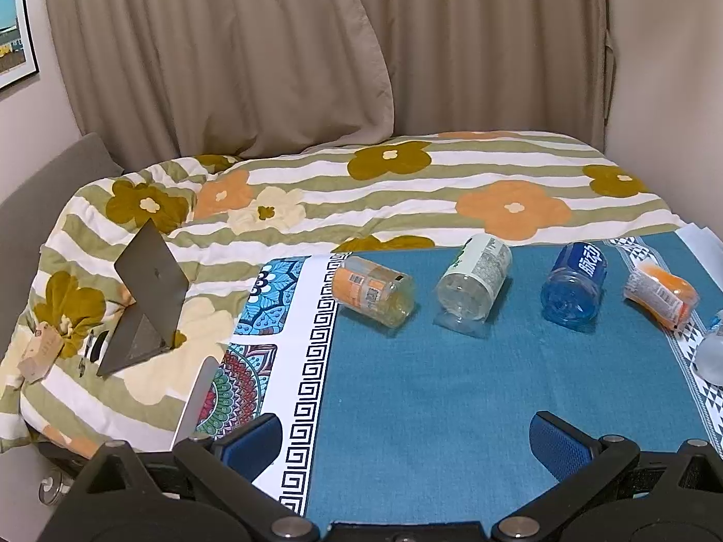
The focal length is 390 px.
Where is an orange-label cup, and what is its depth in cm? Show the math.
Position in the image: (373, 291)
Edges: (334, 274), (413, 308)
Span in pixels = √((413 - 334)² + (308 - 274)²) = 86 px
Actual span ≈ 9.6 cm
Depth = focal length · actual span / span in pixels = 390 · 9.6 / 86 = 43.5 cm
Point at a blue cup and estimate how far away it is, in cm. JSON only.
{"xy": [573, 281], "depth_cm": 36.9}
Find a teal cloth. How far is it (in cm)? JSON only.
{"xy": [429, 399], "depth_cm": 36.5}
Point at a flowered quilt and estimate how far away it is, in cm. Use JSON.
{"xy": [361, 191], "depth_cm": 104.4}
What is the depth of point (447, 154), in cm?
111.6
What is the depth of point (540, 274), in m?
0.471
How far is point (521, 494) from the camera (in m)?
0.290
